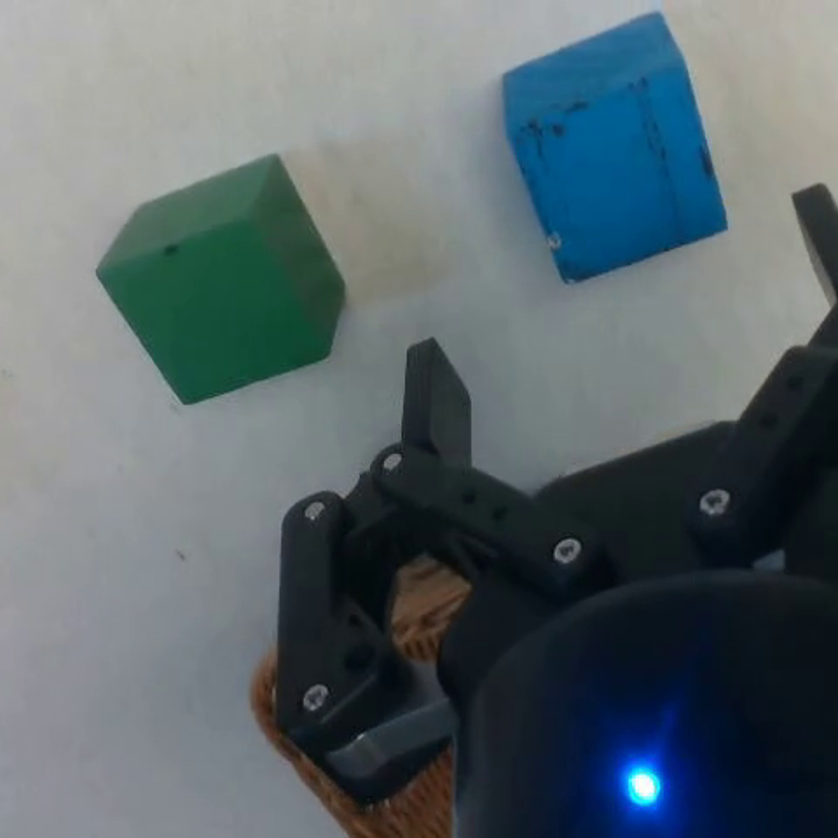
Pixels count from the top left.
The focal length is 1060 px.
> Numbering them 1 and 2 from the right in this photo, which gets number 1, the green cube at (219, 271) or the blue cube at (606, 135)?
the blue cube
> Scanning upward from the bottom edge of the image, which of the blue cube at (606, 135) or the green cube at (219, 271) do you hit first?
the green cube
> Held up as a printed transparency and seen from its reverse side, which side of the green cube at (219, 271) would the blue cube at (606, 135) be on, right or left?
left
